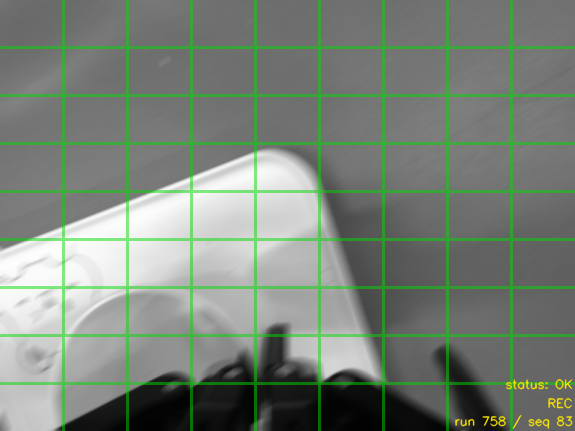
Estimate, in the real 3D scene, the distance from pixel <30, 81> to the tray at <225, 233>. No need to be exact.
Approximately 19 cm.

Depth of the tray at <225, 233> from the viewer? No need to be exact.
Approximately 24 cm.

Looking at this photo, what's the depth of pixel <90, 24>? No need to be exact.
Approximately 25 cm.

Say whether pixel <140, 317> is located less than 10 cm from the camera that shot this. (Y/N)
N.

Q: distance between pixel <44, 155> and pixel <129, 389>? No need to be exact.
Approximately 20 cm.

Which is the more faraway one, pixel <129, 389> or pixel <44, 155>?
Pixel <44, 155>.

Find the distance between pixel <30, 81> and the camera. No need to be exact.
Approximately 26 cm.

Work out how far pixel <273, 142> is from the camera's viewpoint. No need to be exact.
Approximately 23 cm.

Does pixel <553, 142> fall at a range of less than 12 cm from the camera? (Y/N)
N.

